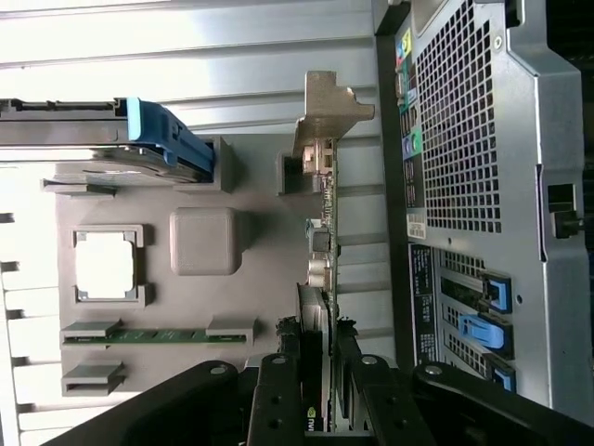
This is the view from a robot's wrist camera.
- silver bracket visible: yes
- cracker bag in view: no
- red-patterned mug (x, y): not found
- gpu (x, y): (321, 251)
